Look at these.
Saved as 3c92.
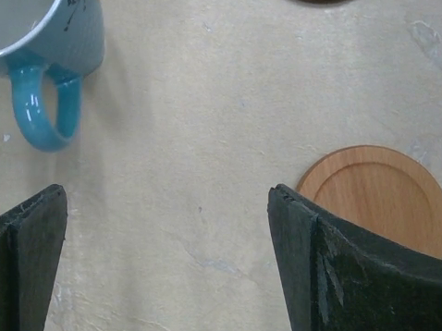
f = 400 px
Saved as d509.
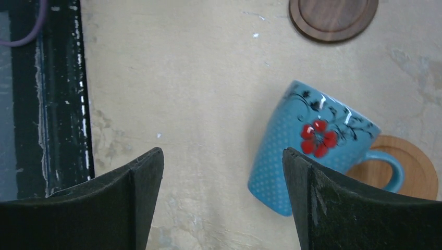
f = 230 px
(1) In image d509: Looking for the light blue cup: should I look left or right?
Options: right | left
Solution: right
